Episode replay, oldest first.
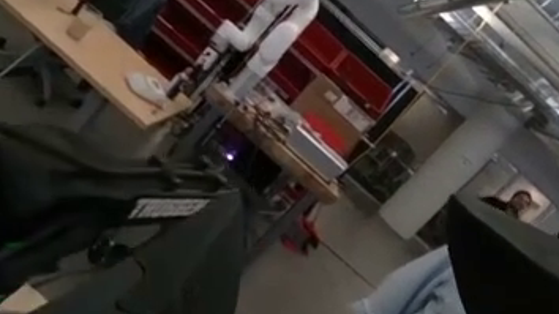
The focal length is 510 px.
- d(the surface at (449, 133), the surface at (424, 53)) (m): 0.92
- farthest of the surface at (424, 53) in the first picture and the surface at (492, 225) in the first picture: surface at (424, 53) in the first picture
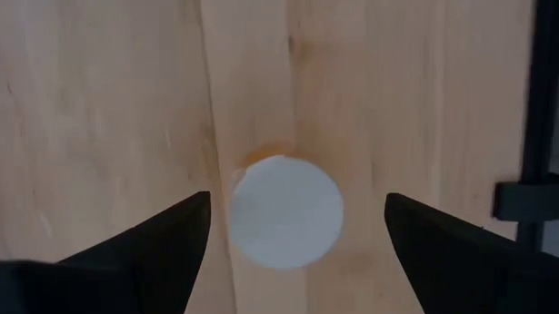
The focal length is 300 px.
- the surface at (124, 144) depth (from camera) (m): 0.17
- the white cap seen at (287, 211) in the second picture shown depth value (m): 0.12
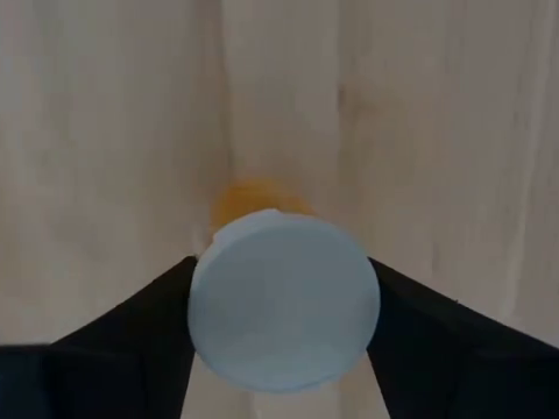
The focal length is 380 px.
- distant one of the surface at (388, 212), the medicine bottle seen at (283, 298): surface at (388, 212)
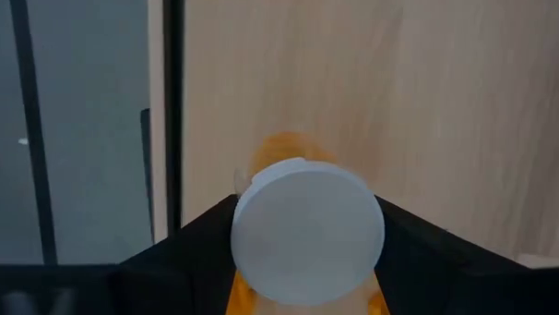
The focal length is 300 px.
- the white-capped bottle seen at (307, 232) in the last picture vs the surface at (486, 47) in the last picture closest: white-capped bottle seen at (307, 232) in the last picture
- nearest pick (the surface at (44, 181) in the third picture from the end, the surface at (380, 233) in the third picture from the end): surface at (44, 181) in the third picture from the end
